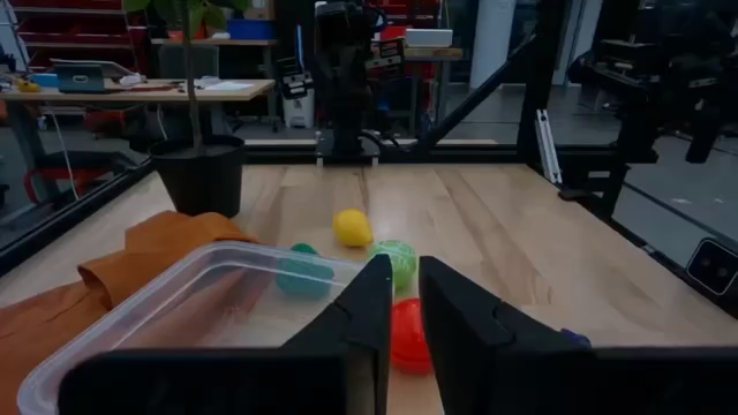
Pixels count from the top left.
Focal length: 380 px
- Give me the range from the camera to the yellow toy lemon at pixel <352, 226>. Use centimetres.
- I'd say 43 cm.
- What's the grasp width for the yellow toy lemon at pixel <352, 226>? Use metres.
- Probably around 0.04 m.
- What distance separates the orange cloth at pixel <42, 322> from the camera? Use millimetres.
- It's roughly 310 mm from the lens.
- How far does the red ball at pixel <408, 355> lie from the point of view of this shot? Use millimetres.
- Its depth is about 268 mm.
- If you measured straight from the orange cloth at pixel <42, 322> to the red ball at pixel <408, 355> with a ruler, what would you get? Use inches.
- roughly 12 in
